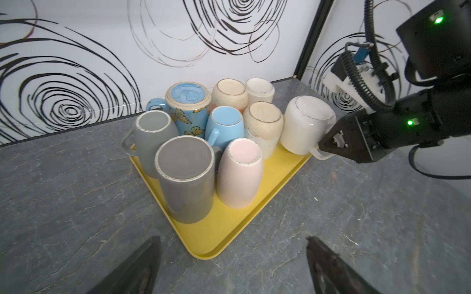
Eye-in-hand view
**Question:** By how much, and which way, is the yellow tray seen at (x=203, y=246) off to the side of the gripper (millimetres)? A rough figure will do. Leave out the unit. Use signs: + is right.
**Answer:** -44

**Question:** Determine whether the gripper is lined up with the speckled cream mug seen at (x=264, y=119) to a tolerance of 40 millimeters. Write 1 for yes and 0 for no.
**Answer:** 0

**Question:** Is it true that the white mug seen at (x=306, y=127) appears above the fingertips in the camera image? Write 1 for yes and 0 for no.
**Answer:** 1

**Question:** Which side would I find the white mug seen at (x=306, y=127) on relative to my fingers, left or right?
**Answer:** right

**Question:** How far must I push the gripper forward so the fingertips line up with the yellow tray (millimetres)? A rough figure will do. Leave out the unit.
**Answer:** 104

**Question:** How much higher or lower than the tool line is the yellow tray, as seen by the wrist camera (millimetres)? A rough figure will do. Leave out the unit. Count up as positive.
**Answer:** -151

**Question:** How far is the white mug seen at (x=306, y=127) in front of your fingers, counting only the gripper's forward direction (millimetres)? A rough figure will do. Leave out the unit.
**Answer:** 224

